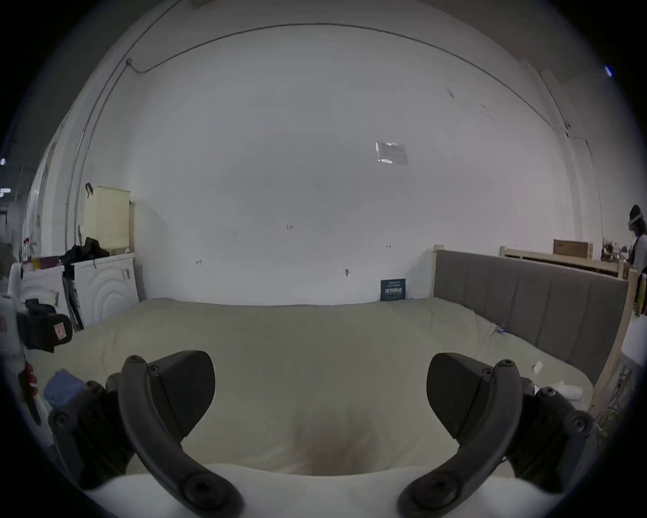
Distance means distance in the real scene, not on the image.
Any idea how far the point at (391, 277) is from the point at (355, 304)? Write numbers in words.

Thirty-one centimetres.

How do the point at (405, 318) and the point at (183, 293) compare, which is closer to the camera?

The point at (405, 318).

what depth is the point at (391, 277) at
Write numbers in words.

One hundred twenty centimetres.

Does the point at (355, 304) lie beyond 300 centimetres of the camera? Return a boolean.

False

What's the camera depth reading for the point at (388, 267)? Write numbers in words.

One hundred nineteen centimetres.

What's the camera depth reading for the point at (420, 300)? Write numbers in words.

One hundred six centimetres.

